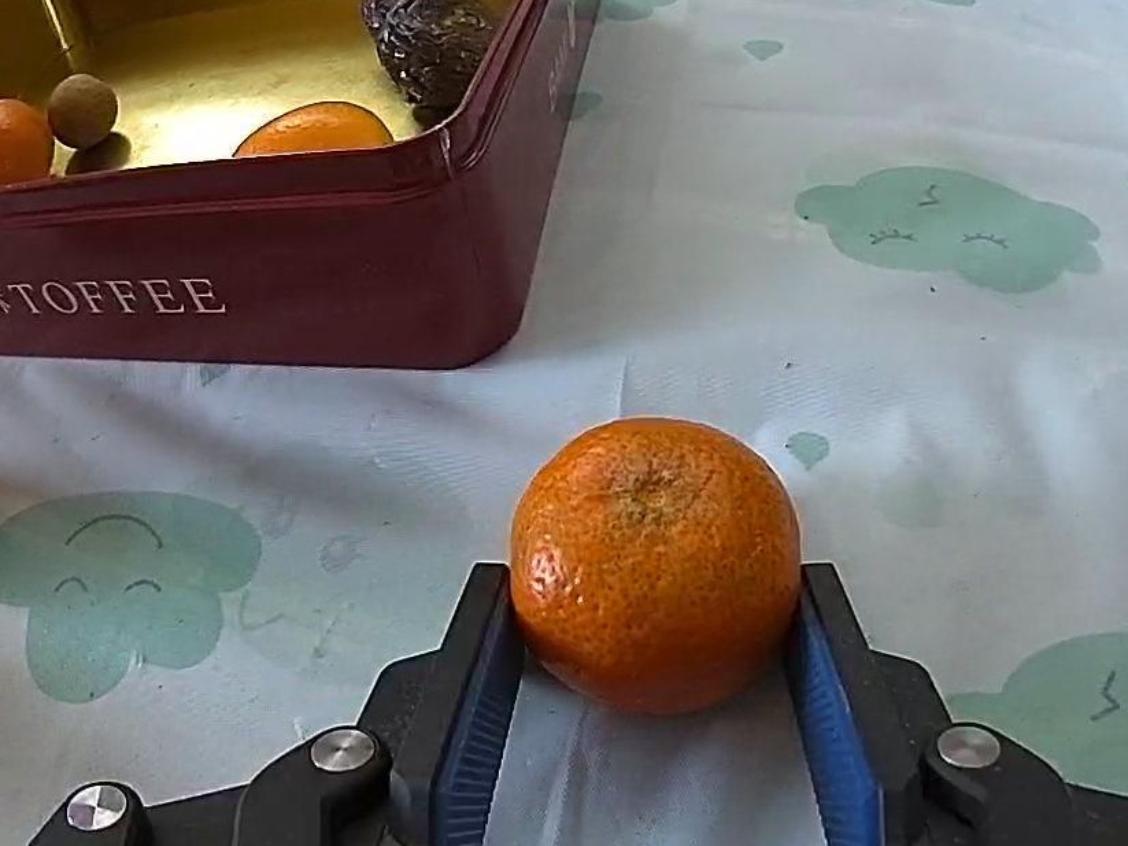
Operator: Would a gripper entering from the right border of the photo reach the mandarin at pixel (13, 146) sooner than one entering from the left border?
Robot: no
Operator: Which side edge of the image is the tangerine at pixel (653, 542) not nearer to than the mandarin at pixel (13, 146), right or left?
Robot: left
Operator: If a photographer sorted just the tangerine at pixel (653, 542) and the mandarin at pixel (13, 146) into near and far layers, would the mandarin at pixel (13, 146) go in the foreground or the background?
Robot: the background
